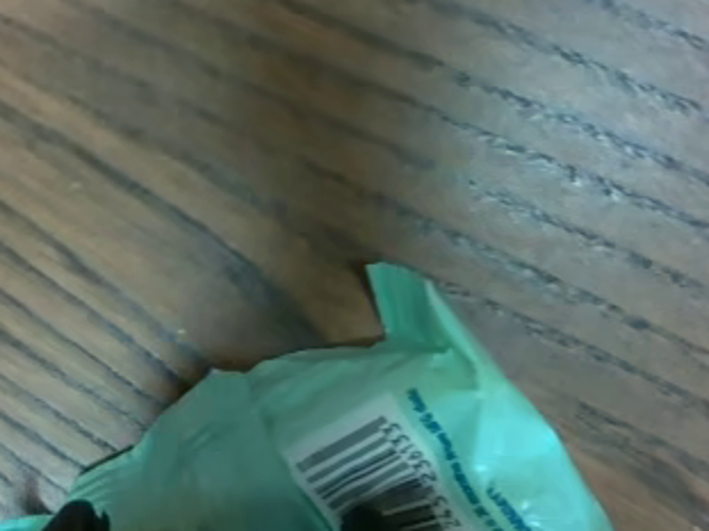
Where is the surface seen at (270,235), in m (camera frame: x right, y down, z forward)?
(-0.012, -0.004, 0.102)

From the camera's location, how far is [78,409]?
10.5cm

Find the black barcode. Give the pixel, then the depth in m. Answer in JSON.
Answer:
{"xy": [400, 482], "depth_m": 0.088}

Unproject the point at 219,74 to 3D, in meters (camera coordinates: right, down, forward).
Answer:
(-0.018, -0.026, 0.099)

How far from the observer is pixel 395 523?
8.9 centimetres

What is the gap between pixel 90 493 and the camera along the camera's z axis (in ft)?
0.339

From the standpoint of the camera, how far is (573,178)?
0.101 metres

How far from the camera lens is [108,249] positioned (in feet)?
0.335

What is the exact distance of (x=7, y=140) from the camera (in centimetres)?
10.0

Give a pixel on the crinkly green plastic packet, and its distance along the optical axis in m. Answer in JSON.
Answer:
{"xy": [434, 393], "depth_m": 0.090}

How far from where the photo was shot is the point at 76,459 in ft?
0.349

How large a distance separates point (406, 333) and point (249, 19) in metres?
0.047

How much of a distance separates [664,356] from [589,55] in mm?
40

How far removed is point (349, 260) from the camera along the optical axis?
0.335ft

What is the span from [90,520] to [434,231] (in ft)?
0.187
